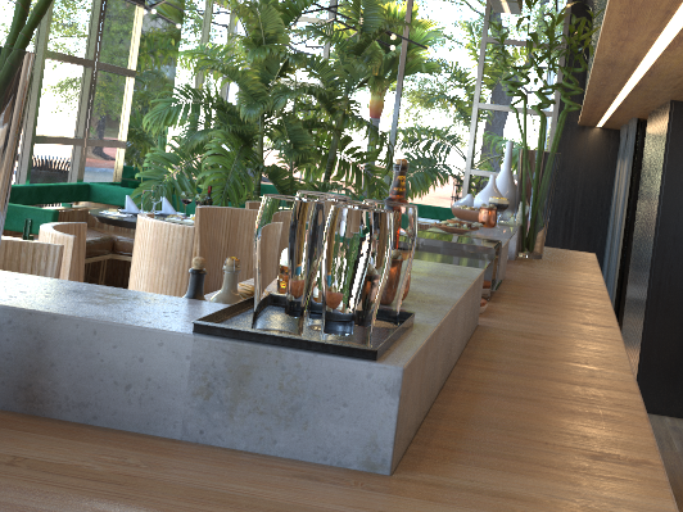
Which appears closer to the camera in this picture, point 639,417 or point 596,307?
point 639,417

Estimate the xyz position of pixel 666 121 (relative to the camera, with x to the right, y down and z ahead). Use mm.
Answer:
(2130, -877, 7322)

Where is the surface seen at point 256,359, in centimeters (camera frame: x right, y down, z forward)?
(-12, 15, 166)

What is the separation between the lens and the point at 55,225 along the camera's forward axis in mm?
3728

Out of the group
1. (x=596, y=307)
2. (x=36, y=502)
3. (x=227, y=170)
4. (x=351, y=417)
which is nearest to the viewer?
(x=36, y=502)

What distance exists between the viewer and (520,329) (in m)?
3.15

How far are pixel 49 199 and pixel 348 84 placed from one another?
2.84 meters

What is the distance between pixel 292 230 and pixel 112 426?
381 millimetres

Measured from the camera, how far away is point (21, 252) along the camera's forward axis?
321 centimetres

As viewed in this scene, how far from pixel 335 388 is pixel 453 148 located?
12.4 metres

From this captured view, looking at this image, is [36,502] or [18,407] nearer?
[36,502]

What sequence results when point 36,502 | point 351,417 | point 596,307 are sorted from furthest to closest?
point 596,307 → point 351,417 → point 36,502

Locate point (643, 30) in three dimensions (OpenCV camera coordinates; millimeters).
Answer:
(1076, -801, 3951)

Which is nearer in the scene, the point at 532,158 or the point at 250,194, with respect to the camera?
the point at 532,158

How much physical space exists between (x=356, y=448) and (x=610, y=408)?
2.59ft

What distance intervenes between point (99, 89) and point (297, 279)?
8.87 meters

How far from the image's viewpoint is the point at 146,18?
10156 mm

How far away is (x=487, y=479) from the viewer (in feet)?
5.46

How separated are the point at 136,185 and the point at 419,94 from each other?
454cm

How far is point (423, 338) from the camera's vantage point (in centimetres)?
188

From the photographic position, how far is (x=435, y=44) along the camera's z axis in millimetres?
13796

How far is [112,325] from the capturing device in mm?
1694

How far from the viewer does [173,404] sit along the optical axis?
1.69 meters
